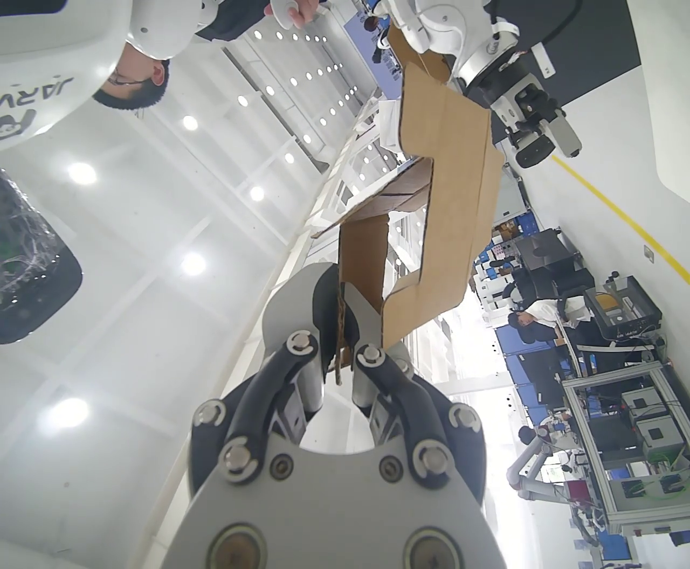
distance from camera to the spot at pixel [69, 382]?
Answer: Maybe 3.96 m.
When you look at this picture and think about how far things are from the camera, which would you say is nearer, the spot at pixel [129, 248] or the spot at pixel [342, 80]?
Answer: The spot at pixel [129, 248] is closer to the camera.
Kindly provide the distance between the spot at pixel [129, 248] and the spot at pixel [86, 513].
Answer: Best guess: 4.60 m.
camera to the spot at pixel [495, 307] distance pls
Answer: The spot at pixel [495, 307] sits about 4.22 m away.
the spot at pixel [305, 78] further from lens than the spot at pixel [86, 513]
Answer: Yes.
Along the viewing direction, how far away is the spot at pixel [309, 67]?
Answer: Close to 7.63 m.
What is the Euclidean distance between the spot at pixel [309, 67] and the spot at pixel [342, 80]?
Answer: Around 1.22 m, point to point.
